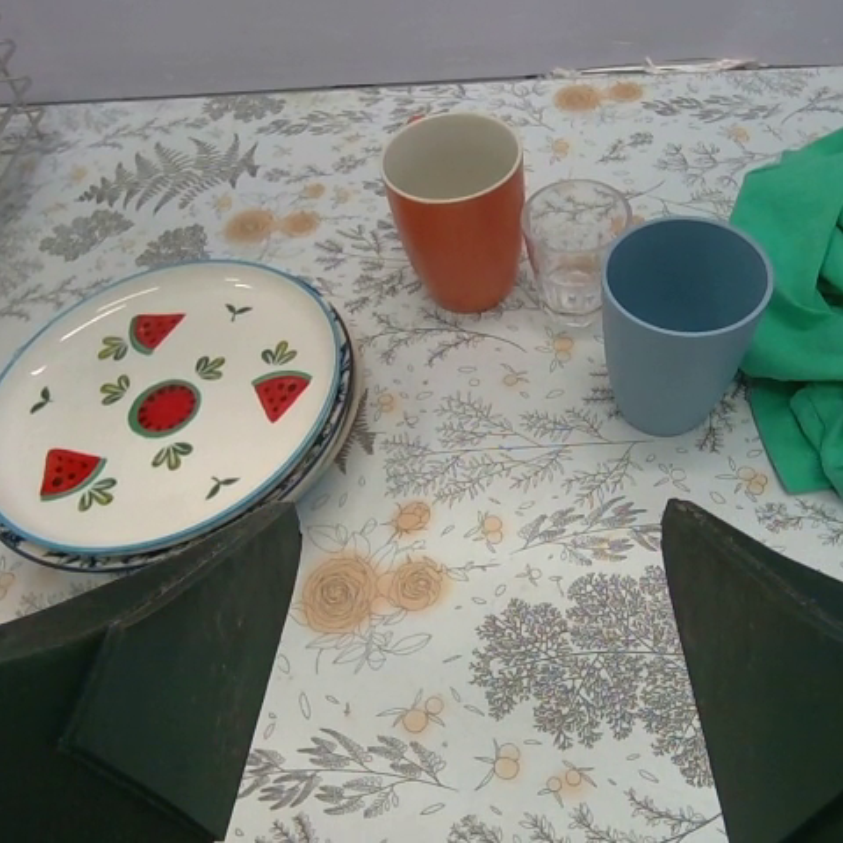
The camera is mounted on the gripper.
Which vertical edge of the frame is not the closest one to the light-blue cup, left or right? left
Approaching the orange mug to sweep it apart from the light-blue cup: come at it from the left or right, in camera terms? right
